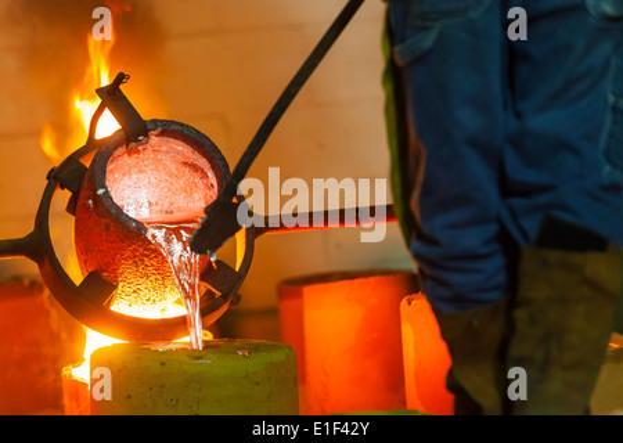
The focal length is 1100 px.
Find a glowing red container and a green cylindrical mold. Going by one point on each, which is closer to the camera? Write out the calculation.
Glowing red container: pixel (140, 202), depth ≈ 193.9 cm
Green cylindrical mold: pixel (195, 378), depth ≈ 153.4 cm
Depths: 153.4 < 193.9
Closer: green cylindrical mold
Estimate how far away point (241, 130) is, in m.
2.356
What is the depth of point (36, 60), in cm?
234.1
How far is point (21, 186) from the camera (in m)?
2.353
